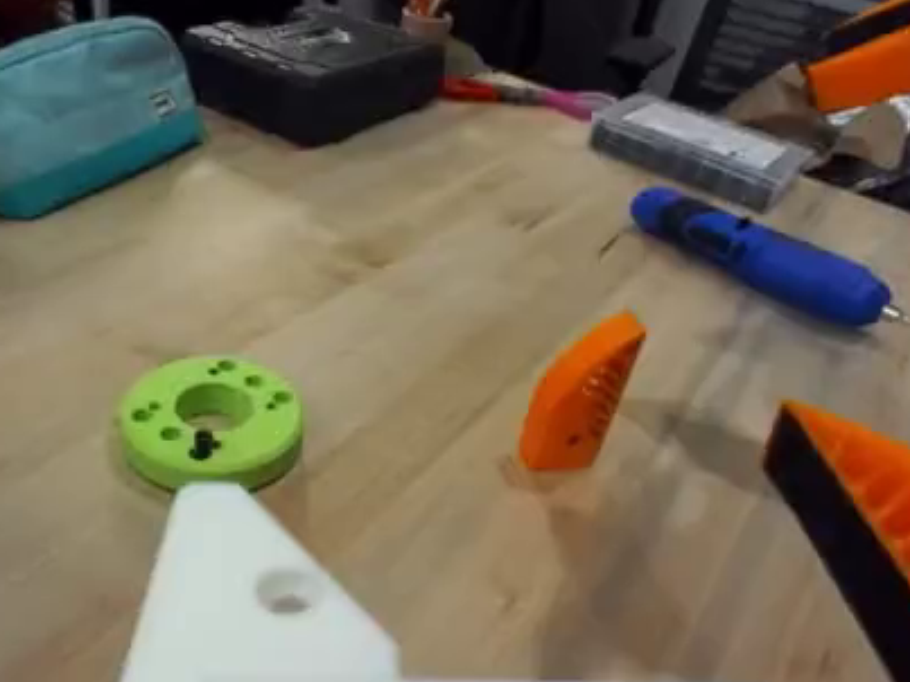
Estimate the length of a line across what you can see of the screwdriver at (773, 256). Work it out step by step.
Actual span: about 4.4 cm
Opposite edges: (760, 290), (782, 235)
Apparent span = sqrt((782 - 760)^2 + (290 - 235)^2) = 59 px
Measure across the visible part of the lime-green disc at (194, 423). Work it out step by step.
Actual span: about 8.5 cm
Opposite edges: (118, 423), (301, 423)
Apparent span = 301 - 118 = 183 px
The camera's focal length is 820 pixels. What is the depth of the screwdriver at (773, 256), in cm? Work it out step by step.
Depth = focal length * actual span / apparent span = 820 * 4.4 / 59 = 61.2 cm
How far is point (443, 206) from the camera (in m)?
0.678
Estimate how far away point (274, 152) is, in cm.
71.5
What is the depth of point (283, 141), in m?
0.736
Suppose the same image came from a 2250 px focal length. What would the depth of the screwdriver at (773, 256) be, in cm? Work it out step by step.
Depth = focal length * actual span / apparent span = 2250 * 4.4 / 59 = 167.8 cm
